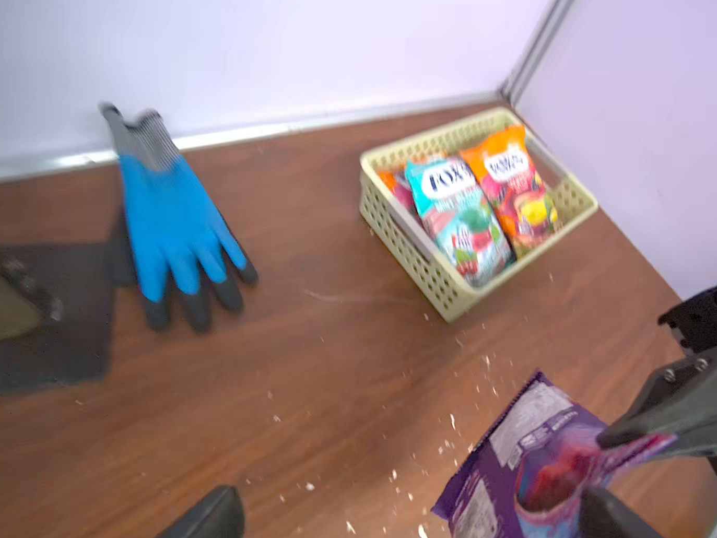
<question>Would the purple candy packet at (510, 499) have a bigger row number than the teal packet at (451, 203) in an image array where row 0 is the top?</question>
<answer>Yes.</answer>
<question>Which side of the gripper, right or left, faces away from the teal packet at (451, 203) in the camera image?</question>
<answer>Left.</answer>
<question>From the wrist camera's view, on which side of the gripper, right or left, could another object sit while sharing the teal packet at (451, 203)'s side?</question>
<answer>Right.</answer>
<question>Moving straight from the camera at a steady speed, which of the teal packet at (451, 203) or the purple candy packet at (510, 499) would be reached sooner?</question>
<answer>The purple candy packet.</answer>
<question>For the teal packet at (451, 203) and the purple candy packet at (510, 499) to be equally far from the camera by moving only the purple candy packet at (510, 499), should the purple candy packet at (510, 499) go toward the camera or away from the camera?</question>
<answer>Away from the camera.</answer>
